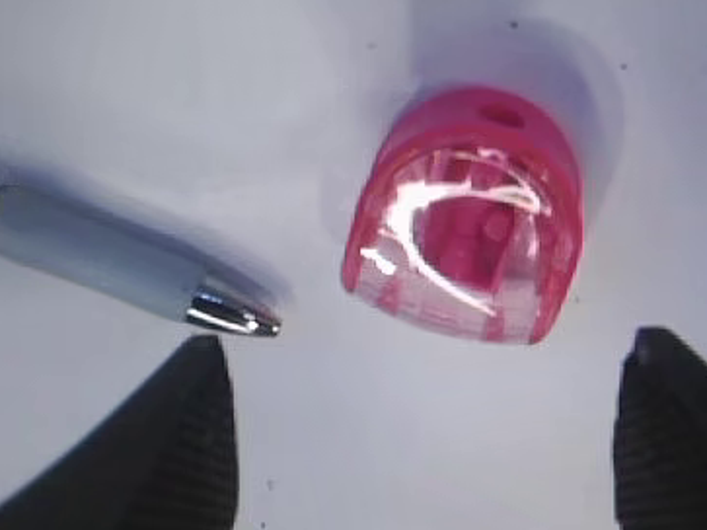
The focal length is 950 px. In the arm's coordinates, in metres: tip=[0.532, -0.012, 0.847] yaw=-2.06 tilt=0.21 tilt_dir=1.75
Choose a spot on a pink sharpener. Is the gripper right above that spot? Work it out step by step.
Pink sharpener: at (466, 238)
Spot straight below the gripper: (448, 213)
Offset right in the picture ≈ 0.002 m
Offset up in the picture ≈ -0.004 m
Picture right, in the arm's axes = (cos(yaw), sin(yaw)) = (cos(-2.06), sin(-2.06)) = (-0.470, -0.883)
Picture up, in the arm's axes = (-sin(yaw), cos(yaw)) = (0.883, -0.470)
Move = offset right * picture right + offset up * picture up = 0.002 * (-0.470, -0.883) + (-0.004) * (0.883, -0.470) = (-0.004, 0.000) m
Target = tip + move = (0.532, -0.012) + (-0.004, 0.000) = (0.528, -0.012) m
Length of the move = sqrt((-0.004)^2 + 0.000^2) = 0.004 m
Lined up (within 0.02 m)? 0.004 < 0.02, so yes
